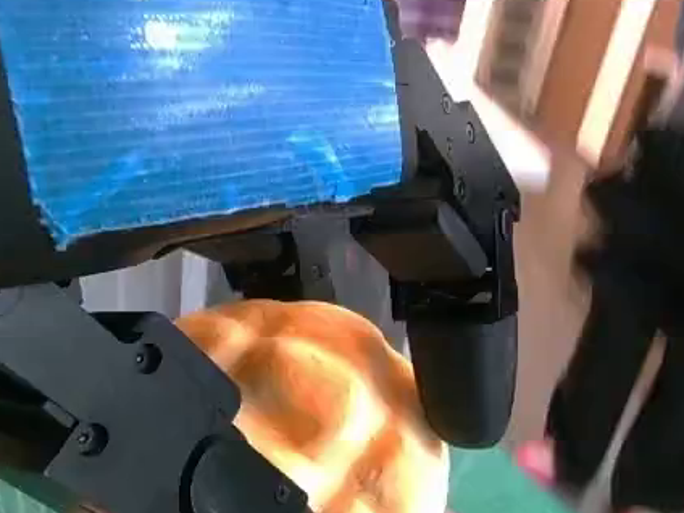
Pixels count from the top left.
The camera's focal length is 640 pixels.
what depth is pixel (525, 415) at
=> In this image, the depth of pixel (525, 415) is roughly 1.61 m.
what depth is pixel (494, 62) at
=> In this image, the depth of pixel (494, 62) is roughly 4.37 m.
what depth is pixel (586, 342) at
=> In this image, the depth of pixel (586, 342) is roughly 1.24 m.
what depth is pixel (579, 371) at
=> In this image, the depth of pixel (579, 371) is roughly 1.27 m.
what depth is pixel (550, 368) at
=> In this image, the depth of pixel (550, 368) is roughly 1.82 m.
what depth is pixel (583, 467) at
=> In this image, the depth of pixel (583, 467) is roughly 1.36 m.
